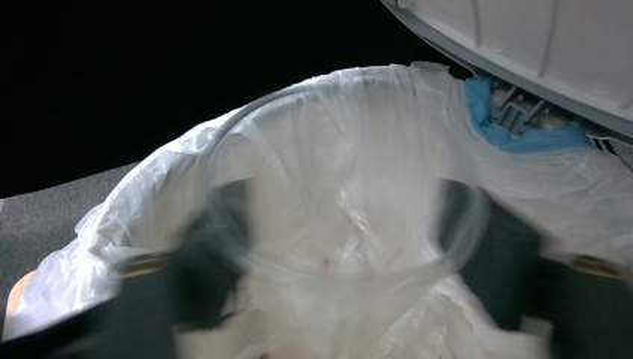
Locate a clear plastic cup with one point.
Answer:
[344, 217]

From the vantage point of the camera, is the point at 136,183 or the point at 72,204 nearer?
the point at 136,183

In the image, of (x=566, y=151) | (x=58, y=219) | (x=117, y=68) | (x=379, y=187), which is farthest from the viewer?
(x=58, y=219)

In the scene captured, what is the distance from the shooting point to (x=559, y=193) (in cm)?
14.4

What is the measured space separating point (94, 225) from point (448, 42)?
183 mm

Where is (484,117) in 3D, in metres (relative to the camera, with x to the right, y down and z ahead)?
(0.086, -0.031, 0.164)

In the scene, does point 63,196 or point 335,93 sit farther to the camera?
point 63,196

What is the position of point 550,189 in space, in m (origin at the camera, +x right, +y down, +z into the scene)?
(0.107, 0.005, 0.147)

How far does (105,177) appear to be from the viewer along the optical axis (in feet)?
4.406

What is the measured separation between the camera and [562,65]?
12.9cm

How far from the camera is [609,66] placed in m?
0.115

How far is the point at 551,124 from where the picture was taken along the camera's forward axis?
150 millimetres

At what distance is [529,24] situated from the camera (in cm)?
12.6

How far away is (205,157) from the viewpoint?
0.537 ft

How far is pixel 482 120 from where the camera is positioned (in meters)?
0.164

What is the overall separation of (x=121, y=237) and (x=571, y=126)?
0.197m

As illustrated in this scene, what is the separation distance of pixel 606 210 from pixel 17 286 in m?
0.523

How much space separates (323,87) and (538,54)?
0.342 ft
